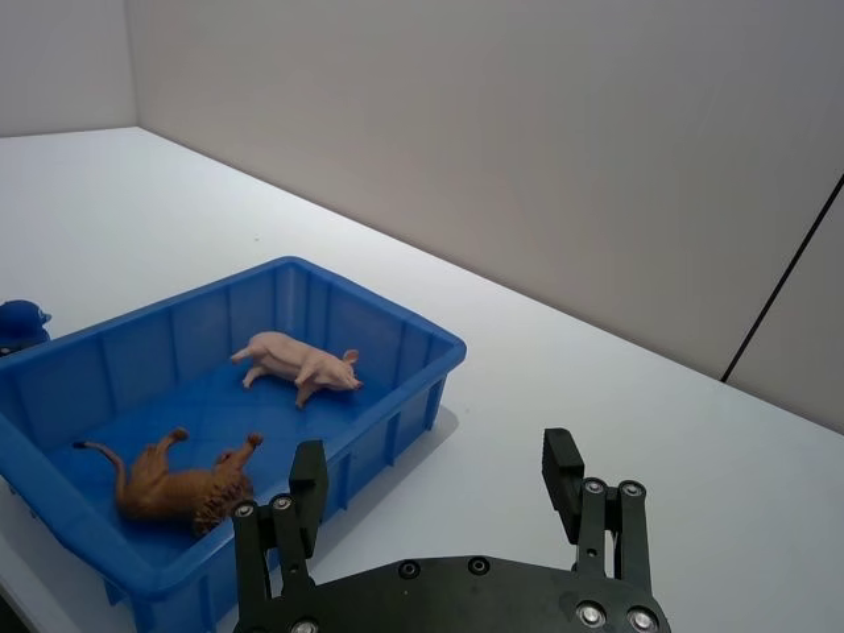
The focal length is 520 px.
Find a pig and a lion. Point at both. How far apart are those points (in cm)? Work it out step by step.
Pig: pixel (300, 360), depth ≈ 38.8 cm
Lion: pixel (180, 488), depth ≈ 27.9 cm
Offset in the image plane ≈ 7.3 cm
Depth offset = 38.8 − 27.9 = 10.9 cm
Distance = √(offset in the image plane² + depth offset²) = √(7.3² + 10.9²) = 13.1 cm
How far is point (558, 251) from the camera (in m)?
0.562
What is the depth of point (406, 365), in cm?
39.6
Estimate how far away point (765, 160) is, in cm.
42.8
